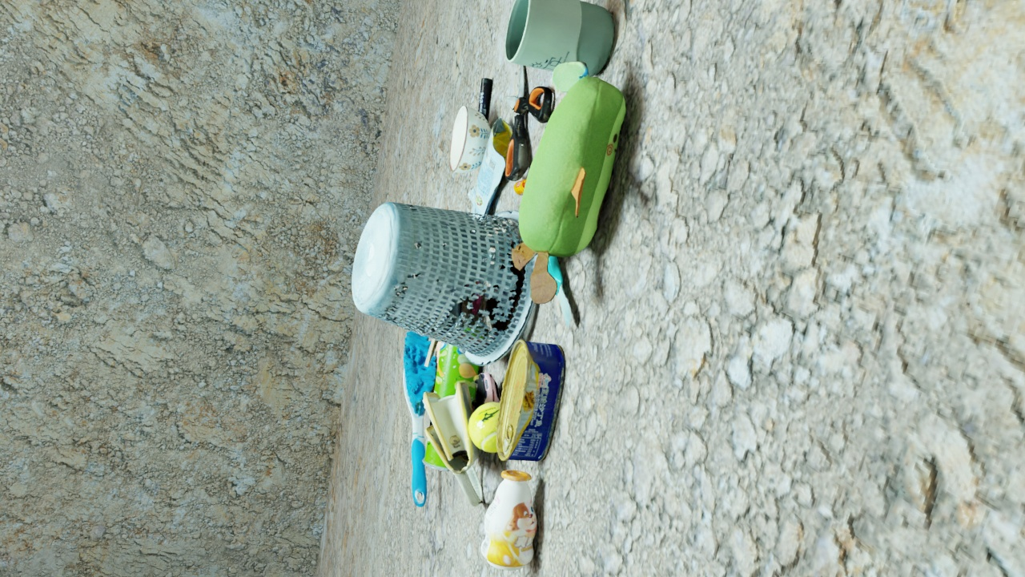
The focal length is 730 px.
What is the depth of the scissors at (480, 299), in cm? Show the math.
Opposite edges: (495, 248), (471, 313)
True span across the view: about 11.5 cm
Apparent span = sqrt((495 - 471)^2 + (313 - 248)^2) = 69 px
Depth = focal length * true span / apparent span = 730 * 11.5 / 69 = 121.7 cm
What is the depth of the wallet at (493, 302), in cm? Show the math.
Opposite edges: (522, 269), (495, 328)
True span across the view: about 9.3 cm
Apparent span = sqrt((522 - 495)^2 + (328 - 269)^2) = 65 px
Depth = focal length * true span / apparent span = 730 * 9.3 / 65 = 104.4 cm
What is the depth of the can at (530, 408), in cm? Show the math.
Opposite edges: (539, 342), (522, 459)
True span across the view: about 14.1 cm
Apparent span = sqrt((539 - 522)^2 + (459 - 342)^2) = 118 px
Depth = focal length * true span / apparent span = 730 * 14.1 / 118 = 87.2 cm
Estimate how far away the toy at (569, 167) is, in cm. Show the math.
Opposite edges: (596, 76), (535, 303)
True span across the view: about 25.2 cm
Apparent span = sqrt((596 - 535)^2 + (303 - 76)^2) = 235 px
Depth = focal length * true span / apparent span = 730 * 25.2 / 235 = 78.3 cm
